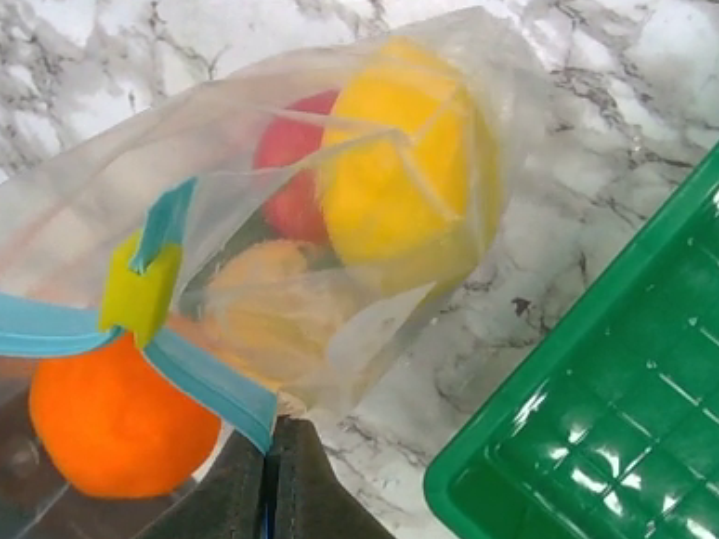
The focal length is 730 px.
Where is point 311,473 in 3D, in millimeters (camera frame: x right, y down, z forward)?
(-7, 30, 105)

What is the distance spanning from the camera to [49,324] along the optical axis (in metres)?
0.118

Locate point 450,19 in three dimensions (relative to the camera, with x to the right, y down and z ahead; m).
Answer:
(0.043, -0.118, 0.363)

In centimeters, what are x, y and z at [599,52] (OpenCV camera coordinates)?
(10.8, -9.7, 34.7)

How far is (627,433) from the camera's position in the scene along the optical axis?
13.75 inches

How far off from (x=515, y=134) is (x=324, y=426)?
186 millimetres

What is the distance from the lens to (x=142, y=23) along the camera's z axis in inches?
16.92

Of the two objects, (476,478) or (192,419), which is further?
(476,478)

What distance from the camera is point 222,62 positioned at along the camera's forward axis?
0.413m

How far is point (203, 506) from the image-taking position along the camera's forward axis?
9.1 centimetres

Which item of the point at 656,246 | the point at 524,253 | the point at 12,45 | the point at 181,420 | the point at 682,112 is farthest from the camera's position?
the point at 12,45

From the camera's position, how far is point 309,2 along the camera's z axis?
1.290 ft

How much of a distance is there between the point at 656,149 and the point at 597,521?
0.179 m

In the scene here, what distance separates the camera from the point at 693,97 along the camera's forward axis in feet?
1.098

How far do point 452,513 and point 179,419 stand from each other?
138 millimetres

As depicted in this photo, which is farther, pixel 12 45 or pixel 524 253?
pixel 12 45

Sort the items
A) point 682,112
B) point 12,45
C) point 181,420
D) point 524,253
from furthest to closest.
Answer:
1. point 12,45
2. point 524,253
3. point 682,112
4. point 181,420

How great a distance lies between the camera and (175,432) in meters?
0.250

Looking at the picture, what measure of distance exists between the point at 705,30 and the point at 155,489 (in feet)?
0.974

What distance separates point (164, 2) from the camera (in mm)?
424

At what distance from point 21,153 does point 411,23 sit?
0.878 feet

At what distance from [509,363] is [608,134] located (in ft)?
0.384

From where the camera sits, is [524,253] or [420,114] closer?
[420,114]
